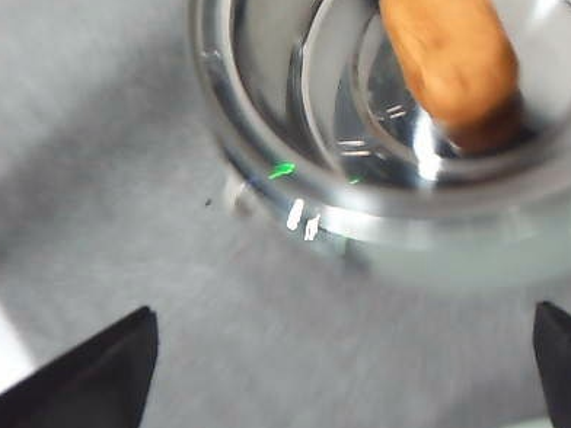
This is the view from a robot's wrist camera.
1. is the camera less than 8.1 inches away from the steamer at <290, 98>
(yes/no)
no
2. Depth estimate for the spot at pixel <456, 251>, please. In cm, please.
24.2 centimetres
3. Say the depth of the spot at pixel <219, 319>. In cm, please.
40.7 centimetres
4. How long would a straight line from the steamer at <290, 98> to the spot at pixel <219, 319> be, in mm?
150 millimetres
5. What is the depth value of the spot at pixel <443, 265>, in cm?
26.1 centimetres
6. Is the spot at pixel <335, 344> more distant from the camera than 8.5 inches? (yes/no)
yes
